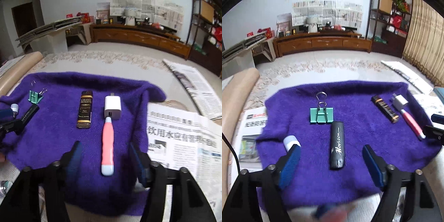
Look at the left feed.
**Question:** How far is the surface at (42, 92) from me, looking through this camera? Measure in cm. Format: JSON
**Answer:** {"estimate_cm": 22.3}

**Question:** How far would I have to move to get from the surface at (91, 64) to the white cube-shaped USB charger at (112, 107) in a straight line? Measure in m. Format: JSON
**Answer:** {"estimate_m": 0.211}

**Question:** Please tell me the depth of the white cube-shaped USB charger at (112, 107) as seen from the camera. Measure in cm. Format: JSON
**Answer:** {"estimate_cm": 15.8}

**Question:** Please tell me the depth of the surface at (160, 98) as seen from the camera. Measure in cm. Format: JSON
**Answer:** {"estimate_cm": 20.0}

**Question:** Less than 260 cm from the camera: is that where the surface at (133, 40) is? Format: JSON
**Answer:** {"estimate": true}

